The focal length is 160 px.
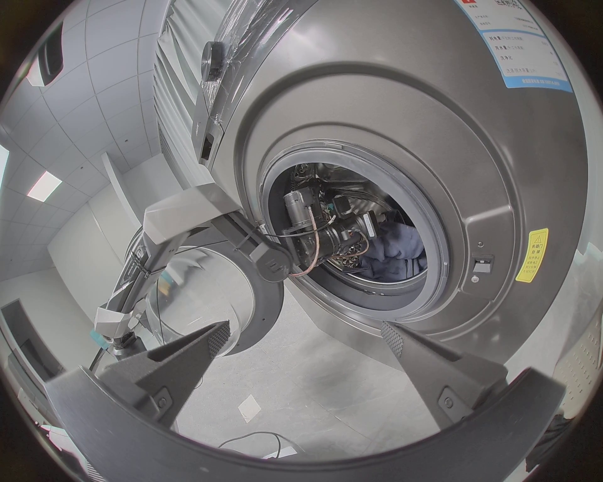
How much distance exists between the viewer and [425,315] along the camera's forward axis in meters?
0.182

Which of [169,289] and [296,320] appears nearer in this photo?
[169,289]

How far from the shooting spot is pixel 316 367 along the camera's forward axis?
1.688ft

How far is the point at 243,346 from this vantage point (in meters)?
0.434

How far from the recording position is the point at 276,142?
0.187 meters

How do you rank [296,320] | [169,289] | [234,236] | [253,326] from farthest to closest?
[296,320] > [253,326] > [169,289] > [234,236]

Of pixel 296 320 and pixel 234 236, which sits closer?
pixel 234 236

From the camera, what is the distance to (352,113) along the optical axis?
110 millimetres

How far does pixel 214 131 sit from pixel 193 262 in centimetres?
28.3

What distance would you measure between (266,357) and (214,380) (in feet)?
1.116

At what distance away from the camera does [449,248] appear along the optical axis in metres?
0.119

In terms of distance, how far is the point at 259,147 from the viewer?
213mm

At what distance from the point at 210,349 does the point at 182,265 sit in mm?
348

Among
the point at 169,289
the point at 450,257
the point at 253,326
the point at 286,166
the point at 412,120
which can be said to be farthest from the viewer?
the point at 253,326

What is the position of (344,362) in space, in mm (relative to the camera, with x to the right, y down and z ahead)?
(151, 432, 486)

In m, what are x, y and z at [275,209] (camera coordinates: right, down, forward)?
(-0.052, -0.061, 0.315)

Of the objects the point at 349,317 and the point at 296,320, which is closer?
the point at 349,317

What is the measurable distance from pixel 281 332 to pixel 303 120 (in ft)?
2.757

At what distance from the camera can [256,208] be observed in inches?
13.68

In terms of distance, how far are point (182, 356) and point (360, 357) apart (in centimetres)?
61.0

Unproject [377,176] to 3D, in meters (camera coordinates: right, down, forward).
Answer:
(0.066, -0.056, 0.129)

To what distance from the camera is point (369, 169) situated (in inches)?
5.11

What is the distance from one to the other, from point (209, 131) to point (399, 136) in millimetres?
313
